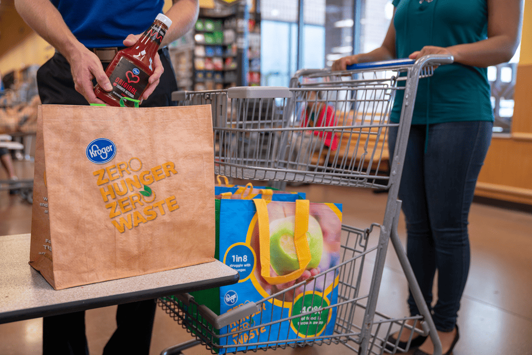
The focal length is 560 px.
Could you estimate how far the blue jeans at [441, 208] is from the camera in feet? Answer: Close to 6.0ft.
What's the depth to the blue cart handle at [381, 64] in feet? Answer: 5.2ft, roughly.
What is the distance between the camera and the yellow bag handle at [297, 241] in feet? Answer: Around 4.7ft.
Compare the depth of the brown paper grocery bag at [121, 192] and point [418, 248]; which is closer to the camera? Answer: The brown paper grocery bag at [121, 192] is nearer.
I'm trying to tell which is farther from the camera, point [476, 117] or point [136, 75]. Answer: I'd go with point [476, 117].
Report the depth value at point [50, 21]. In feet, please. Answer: 4.3ft from the camera.
